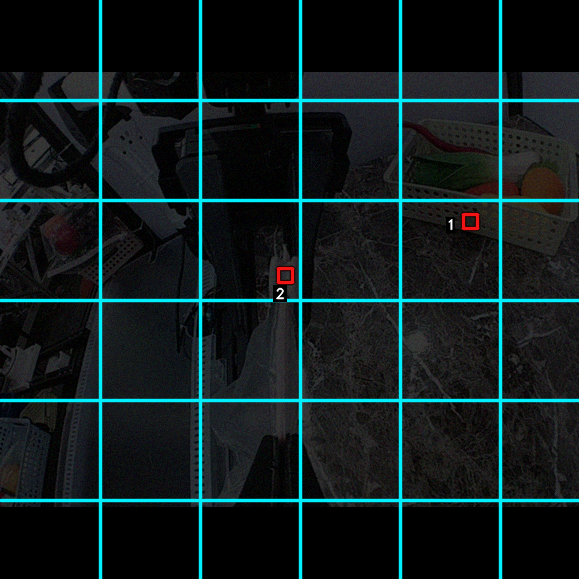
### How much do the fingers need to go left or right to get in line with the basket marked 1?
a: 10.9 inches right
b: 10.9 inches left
a

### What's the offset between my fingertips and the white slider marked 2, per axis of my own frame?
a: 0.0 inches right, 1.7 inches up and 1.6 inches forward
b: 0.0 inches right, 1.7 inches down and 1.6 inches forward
a

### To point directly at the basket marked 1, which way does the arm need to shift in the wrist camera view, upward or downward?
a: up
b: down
a

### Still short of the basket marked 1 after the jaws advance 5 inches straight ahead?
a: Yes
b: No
a

